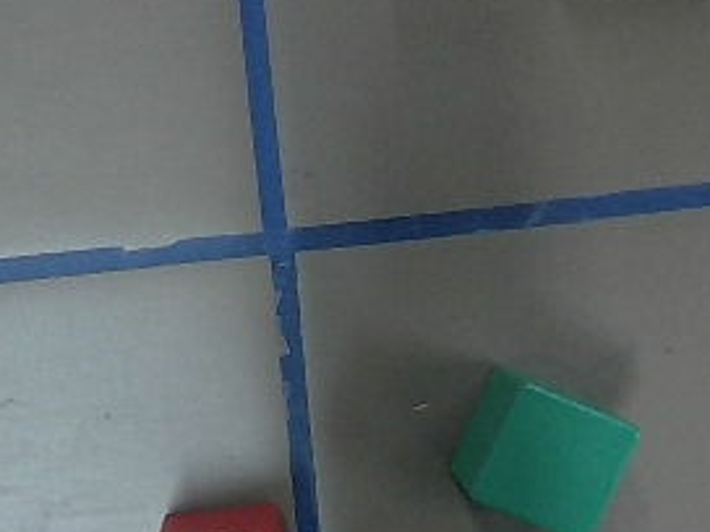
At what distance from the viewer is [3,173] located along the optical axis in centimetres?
47.8

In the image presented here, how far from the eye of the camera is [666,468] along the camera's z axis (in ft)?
1.690

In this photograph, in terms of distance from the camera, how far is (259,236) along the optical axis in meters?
0.491

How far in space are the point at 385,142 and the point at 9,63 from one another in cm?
15.2

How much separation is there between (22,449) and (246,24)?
196 mm

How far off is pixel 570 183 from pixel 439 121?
5.8 centimetres

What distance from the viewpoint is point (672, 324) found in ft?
1.674

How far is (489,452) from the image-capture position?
0.460 m

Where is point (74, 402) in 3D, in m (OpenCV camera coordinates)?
(-0.116, 0.056, 0.489)

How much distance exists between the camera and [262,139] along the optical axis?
0.488 m

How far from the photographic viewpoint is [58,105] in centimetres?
47.9

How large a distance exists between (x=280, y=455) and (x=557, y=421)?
11.5 cm

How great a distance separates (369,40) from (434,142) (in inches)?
1.88

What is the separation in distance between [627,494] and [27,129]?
11.39 inches

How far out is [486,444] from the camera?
0.468m

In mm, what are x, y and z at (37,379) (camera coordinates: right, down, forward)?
(-131, 46, 486)

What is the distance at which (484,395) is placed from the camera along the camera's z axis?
0.502 m

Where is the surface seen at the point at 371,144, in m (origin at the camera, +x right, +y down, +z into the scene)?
(0.006, -0.048, 0.492)
